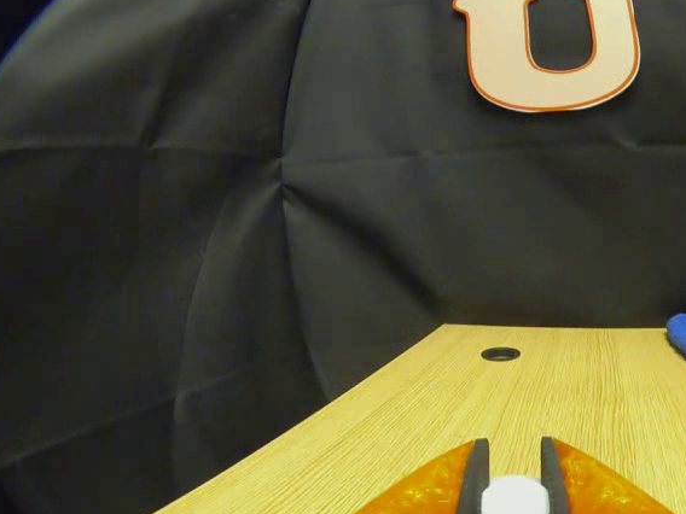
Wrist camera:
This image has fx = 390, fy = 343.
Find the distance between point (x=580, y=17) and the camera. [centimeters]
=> 41.8 cm.
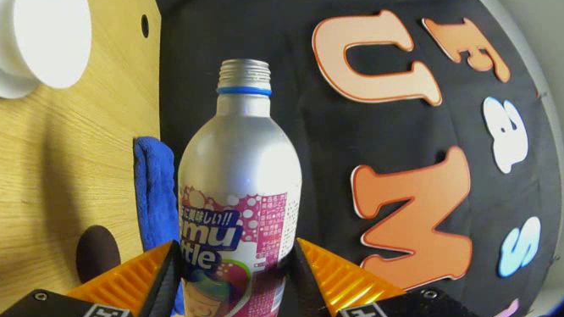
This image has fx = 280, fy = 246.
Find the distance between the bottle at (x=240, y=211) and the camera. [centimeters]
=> 10.6 cm.
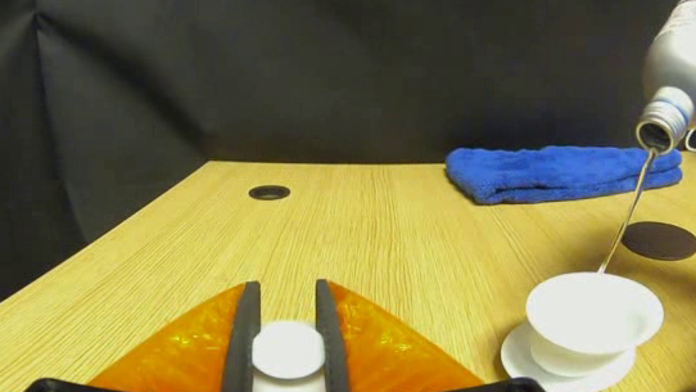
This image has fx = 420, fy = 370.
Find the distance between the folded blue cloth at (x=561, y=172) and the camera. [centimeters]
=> 51.8 cm.
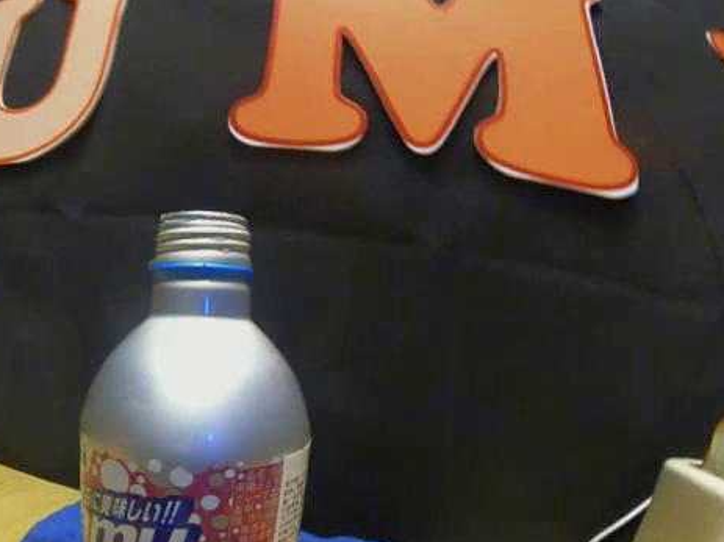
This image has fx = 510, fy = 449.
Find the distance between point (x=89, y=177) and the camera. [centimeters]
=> 39.4 cm.
